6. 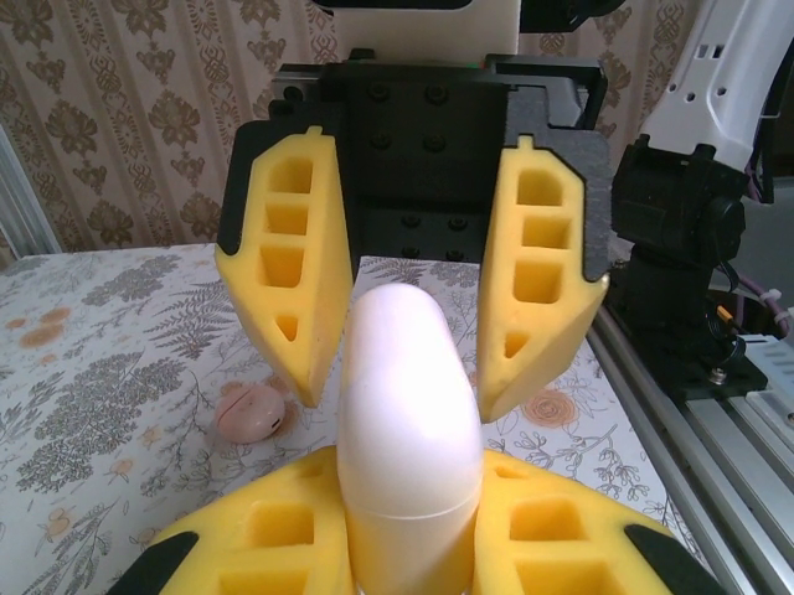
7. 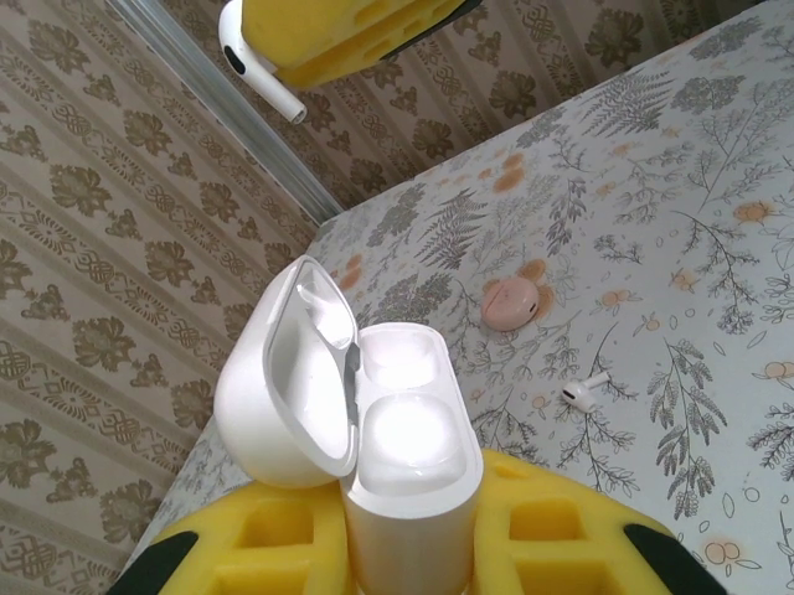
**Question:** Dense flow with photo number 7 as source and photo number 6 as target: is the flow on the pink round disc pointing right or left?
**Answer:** Left.

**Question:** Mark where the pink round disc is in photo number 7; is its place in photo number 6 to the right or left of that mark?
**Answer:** Left.

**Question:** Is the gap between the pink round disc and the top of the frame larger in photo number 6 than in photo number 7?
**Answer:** Yes.

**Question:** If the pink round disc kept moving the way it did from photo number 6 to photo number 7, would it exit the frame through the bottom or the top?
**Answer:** The top.

